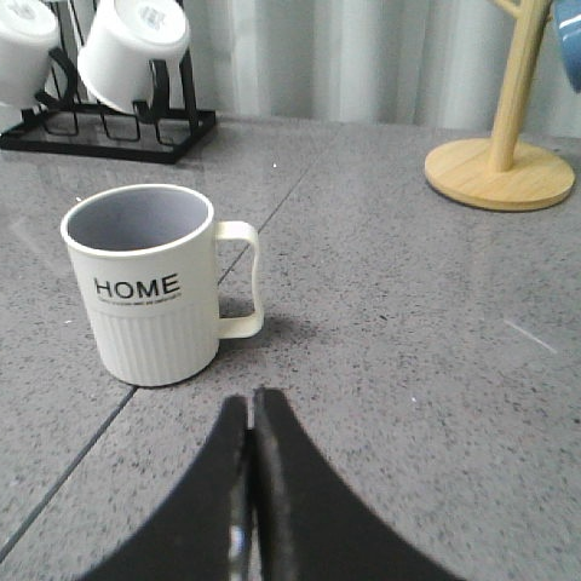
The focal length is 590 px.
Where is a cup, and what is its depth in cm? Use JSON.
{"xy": [137, 275], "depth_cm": 30.1}
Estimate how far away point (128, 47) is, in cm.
53.1
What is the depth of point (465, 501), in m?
0.279
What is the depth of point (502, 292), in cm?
41.2
